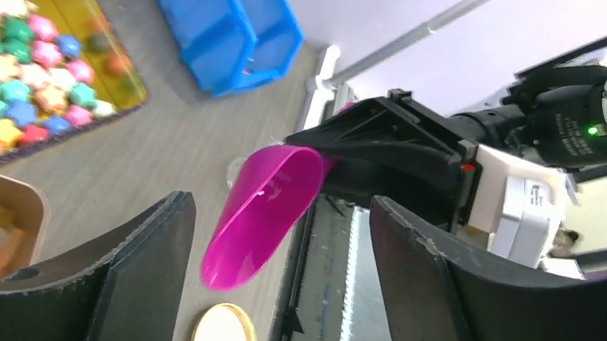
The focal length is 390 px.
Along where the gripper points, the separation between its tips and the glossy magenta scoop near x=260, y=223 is 47 millimeters.
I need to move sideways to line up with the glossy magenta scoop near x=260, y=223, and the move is 15 millimeters to the left.
